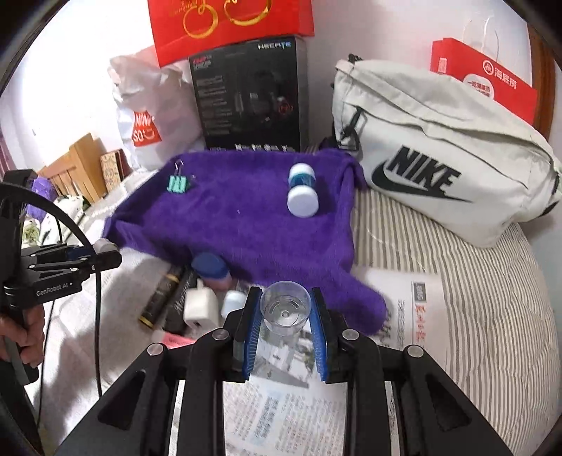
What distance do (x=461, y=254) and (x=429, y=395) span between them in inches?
9.62

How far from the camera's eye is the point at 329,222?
253 mm

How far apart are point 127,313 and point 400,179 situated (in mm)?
367

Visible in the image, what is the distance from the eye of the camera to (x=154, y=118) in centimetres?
29.9

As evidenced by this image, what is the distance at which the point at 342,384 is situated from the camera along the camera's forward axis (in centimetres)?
13.4

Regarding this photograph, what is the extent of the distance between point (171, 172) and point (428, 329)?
0.45 meters

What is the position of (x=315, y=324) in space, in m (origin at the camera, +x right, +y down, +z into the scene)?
(0.013, 0.037, 0.089)

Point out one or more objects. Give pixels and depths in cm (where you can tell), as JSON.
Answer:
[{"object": "small clear plastic cup", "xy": [285, 308]}, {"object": "binder clip", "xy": [178, 183], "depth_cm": 32.4}, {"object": "blue-capped jar", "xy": [210, 268], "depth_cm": 18.0}, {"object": "newspaper", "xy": [281, 414], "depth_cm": 12.0}, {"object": "small white jar", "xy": [233, 302], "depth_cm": 17.0}, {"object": "white charger", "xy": [198, 309], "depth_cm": 16.1}]

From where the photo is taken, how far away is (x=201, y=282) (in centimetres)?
19.4

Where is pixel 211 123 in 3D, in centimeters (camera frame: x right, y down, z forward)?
(-15.3, -23.8, 37.5)

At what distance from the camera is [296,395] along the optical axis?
13.1 centimetres

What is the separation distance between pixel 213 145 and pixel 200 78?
6.05 inches

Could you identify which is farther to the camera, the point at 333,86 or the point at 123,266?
the point at 333,86

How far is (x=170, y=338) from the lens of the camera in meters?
0.15

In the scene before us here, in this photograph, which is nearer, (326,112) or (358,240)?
(358,240)

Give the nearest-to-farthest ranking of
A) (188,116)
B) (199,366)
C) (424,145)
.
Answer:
(199,366) → (424,145) → (188,116)

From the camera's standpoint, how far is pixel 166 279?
202 mm

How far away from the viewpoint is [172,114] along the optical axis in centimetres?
32.7
